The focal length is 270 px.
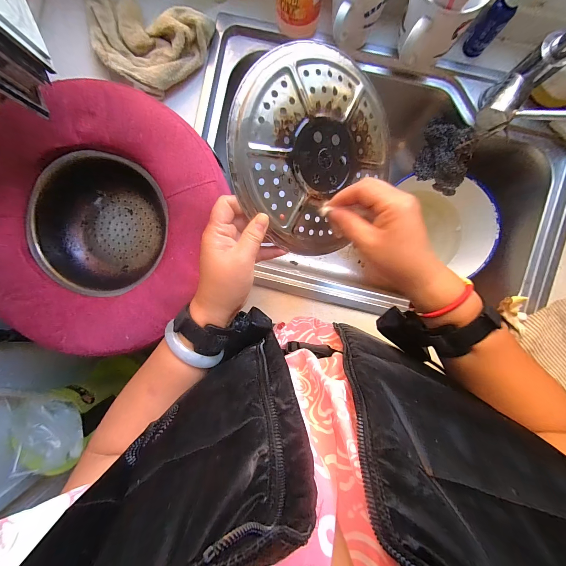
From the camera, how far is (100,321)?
39.0 cm

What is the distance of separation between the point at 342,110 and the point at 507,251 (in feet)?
1.59

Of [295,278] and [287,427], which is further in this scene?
[295,278]

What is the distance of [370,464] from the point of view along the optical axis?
14.7 centimetres

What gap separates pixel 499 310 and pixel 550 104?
369 millimetres

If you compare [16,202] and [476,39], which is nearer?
[16,202]

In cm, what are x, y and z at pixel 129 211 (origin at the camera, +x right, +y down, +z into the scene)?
(-27.4, -12.8, 47.2)

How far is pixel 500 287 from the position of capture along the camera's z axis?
52.7 cm

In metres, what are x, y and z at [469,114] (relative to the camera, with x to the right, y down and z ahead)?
(0.327, -0.295, 0.465)

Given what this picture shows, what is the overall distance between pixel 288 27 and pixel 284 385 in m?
0.55

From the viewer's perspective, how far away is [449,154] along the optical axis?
49.4cm

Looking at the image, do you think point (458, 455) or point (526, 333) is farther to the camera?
point (526, 333)

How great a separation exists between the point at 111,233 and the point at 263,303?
11.61 inches

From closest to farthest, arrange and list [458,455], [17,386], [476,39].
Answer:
[458,455], [476,39], [17,386]

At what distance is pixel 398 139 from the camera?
0.62 metres

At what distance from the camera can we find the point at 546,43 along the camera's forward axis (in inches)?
13.70

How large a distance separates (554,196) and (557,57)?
0.744 feet

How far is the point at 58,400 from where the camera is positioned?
2.606ft

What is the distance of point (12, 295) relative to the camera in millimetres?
384

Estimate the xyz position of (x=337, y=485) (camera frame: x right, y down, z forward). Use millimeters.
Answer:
(34, 127, 167)

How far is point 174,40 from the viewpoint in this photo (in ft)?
1.40

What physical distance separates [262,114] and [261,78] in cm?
3.0

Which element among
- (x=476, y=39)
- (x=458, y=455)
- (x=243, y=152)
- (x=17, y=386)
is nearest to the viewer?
(x=458, y=455)
